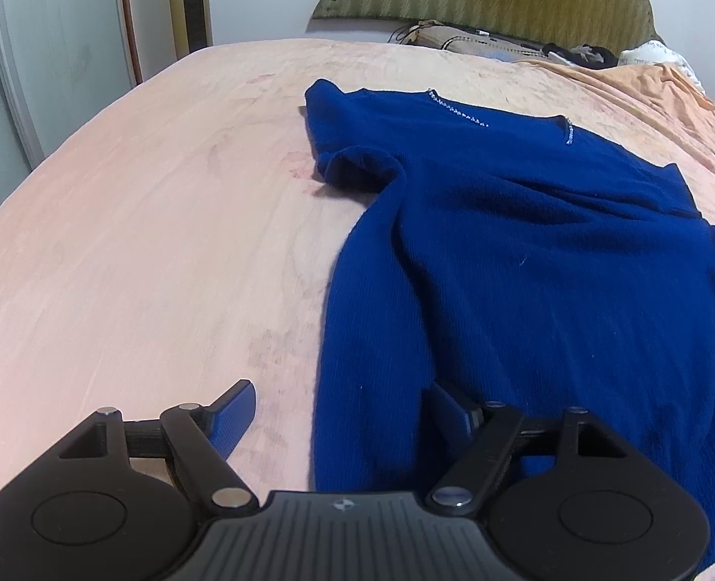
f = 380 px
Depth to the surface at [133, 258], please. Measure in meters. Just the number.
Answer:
0.201
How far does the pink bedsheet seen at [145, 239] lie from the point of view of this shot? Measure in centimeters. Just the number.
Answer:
21.2
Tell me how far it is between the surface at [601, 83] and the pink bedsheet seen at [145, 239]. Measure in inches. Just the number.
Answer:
33.9
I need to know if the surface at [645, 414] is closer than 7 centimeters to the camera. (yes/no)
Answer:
No.
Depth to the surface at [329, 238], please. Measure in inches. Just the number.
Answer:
8.7
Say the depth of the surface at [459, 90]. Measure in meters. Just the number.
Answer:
0.453
